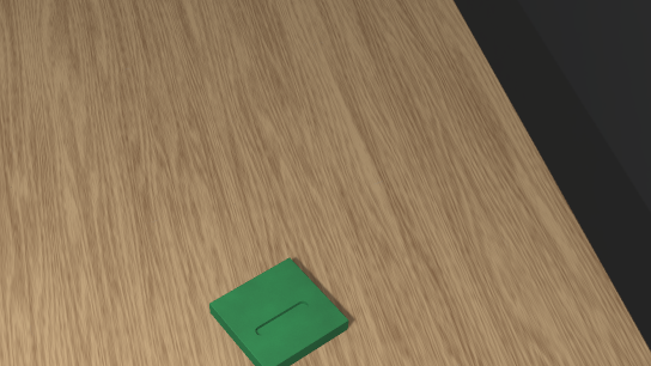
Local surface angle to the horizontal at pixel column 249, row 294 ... 0°
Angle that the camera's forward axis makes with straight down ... 43°
